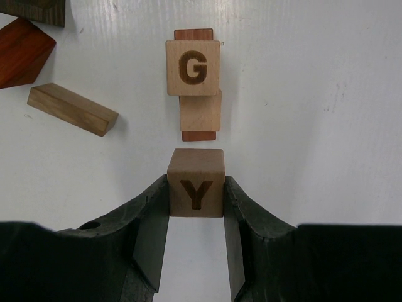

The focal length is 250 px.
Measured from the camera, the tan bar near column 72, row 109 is 19 cm away.
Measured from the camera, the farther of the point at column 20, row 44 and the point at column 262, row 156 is the point at column 262, row 156.
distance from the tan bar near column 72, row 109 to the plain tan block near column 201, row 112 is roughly 10 cm
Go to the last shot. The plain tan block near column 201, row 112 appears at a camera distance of 18 cm.
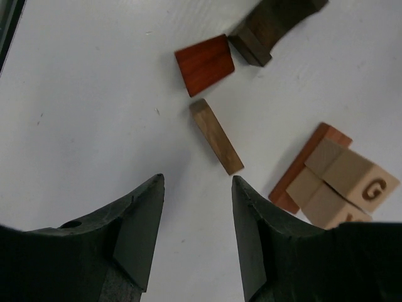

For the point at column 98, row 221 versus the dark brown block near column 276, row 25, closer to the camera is the point at column 98, row 221.
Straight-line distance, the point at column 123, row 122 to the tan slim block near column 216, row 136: 8 cm.
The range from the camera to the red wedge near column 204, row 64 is 17 cm.
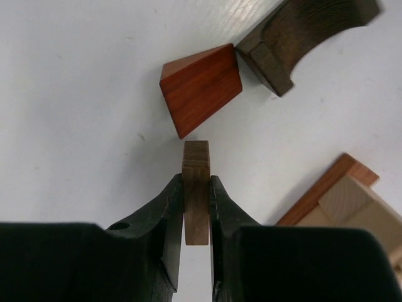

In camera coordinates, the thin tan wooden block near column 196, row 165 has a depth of 13 cm.
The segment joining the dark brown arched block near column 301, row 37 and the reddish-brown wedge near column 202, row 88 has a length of 6 cm.
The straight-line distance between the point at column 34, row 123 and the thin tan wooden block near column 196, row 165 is 10 cm.
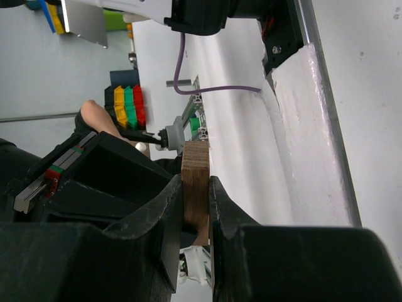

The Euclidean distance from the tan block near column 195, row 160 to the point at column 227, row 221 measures 6 cm.
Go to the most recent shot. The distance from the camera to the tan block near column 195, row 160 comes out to 13 cm.
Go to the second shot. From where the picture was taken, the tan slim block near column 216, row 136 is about 18 cm away.
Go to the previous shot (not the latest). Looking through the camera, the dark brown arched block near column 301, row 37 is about 13 cm away.
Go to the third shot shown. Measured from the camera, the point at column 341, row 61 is 15 cm away.
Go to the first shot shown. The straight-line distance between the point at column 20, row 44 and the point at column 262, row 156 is 22 cm.
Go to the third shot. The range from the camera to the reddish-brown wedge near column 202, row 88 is 12 cm.
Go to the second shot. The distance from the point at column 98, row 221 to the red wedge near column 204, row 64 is 12 cm.
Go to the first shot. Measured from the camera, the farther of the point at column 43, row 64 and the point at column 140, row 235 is the point at column 43, row 64.
